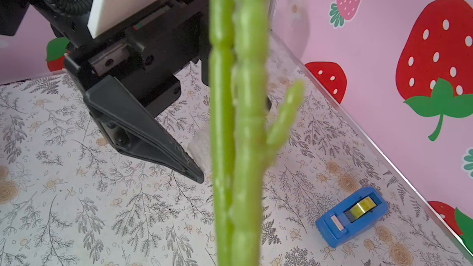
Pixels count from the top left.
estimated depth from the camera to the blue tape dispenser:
17.4 inches
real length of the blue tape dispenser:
4.9 inches
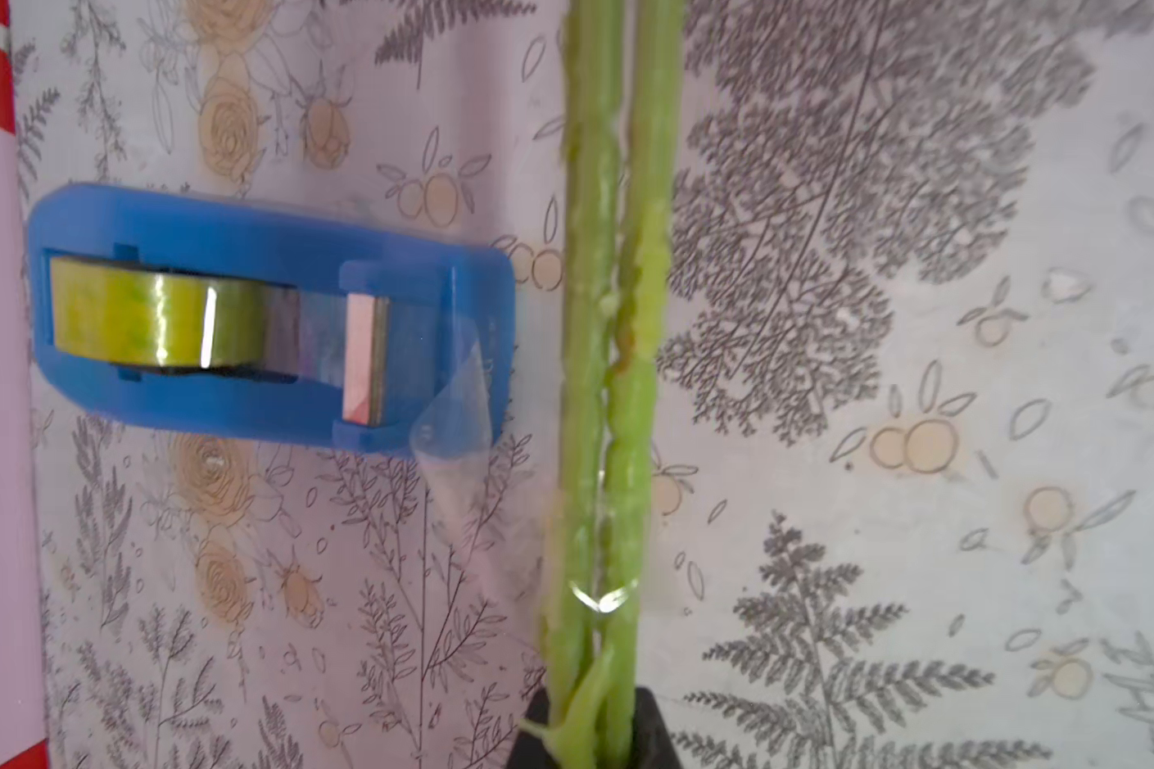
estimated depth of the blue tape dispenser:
4.7 inches
